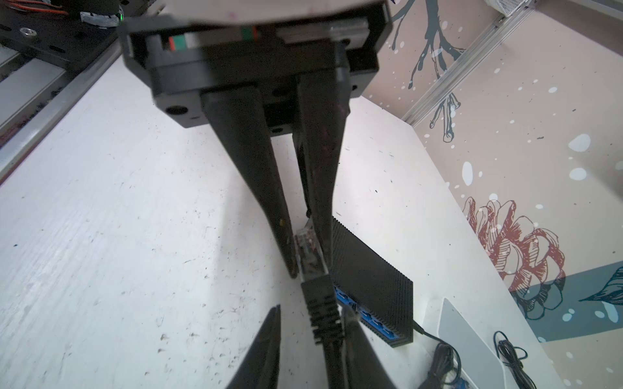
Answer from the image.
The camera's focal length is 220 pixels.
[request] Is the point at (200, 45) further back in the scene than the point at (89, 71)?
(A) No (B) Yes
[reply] (A)
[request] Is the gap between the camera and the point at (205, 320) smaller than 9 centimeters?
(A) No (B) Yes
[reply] (A)
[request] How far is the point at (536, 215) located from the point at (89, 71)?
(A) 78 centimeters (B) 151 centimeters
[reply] (A)
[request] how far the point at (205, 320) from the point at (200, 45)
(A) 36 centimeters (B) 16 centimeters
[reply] (B)
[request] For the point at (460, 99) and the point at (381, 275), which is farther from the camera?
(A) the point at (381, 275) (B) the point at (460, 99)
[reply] (B)
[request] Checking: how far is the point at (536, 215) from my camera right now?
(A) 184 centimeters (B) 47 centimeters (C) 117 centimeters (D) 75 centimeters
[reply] (B)
